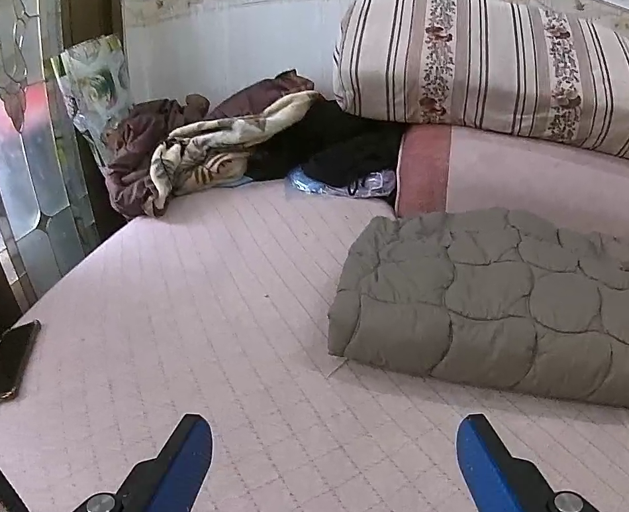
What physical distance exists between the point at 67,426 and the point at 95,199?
909mm

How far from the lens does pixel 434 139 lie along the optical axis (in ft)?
2.742

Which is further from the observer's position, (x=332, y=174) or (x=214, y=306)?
(x=332, y=174)

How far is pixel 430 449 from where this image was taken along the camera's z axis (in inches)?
14.15

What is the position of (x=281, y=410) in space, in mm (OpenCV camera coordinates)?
(-36, 161, 404)

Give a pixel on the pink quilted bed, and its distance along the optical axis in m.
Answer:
[239,333], 0.514 m

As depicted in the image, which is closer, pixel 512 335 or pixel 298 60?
pixel 512 335

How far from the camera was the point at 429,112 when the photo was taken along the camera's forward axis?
0.830 metres

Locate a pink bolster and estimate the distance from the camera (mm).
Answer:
[550,194], 738 mm

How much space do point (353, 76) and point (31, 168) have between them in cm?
84.0

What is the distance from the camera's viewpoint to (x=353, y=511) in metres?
0.302

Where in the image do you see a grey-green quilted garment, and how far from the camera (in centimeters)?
(520,307), 40.0 centimeters

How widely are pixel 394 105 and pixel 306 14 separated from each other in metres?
0.410

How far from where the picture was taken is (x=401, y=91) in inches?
32.10

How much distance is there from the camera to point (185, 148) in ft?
2.917

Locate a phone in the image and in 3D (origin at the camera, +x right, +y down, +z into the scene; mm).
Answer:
[8, 363], at (-435, 132, 441)

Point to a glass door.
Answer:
[7, 68]

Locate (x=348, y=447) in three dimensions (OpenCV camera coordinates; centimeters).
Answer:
(3.2, 18.5, 36.4)

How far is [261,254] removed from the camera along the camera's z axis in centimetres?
69.7

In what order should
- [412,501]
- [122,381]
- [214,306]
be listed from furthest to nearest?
1. [214,306]
2. [122,381]
3. [412,501]

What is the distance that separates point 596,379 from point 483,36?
2.457 ft

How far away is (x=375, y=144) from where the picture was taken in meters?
0.921
